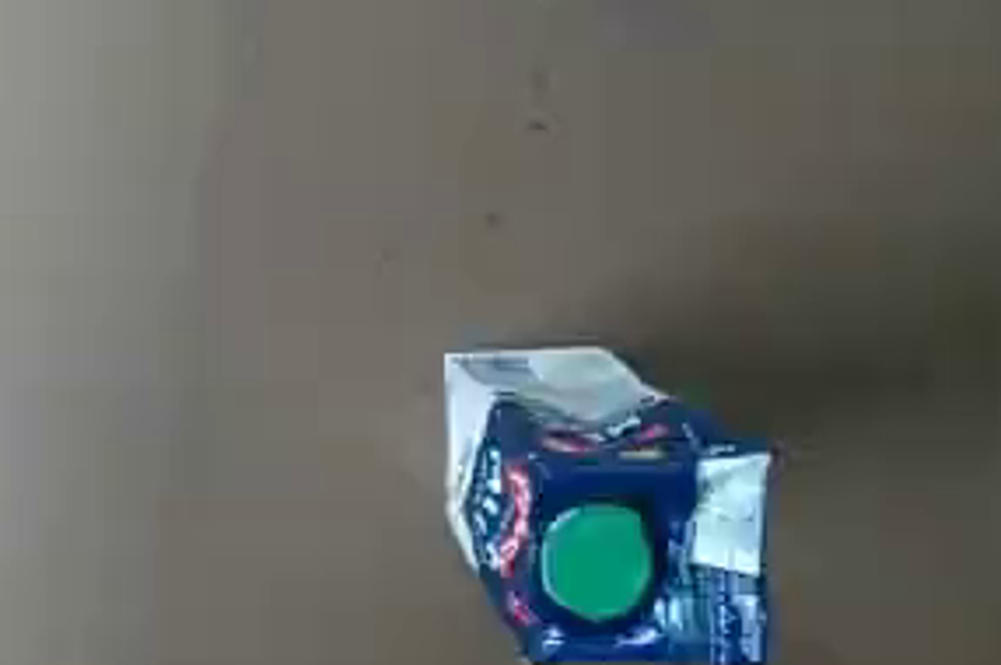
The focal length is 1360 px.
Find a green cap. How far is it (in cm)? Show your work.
Location: (596, 565)
Edges: (596, 505), (596, 621)
Apparent span = 621 - 505 = 116 px
Real span ≈ 3.5 cm
Depth = focal length * real span / apparent span = 1360 * 3.5 / 116 = 41.0 cm
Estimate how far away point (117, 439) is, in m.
0.588
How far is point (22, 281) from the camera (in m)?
0.578
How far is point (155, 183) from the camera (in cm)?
57.4
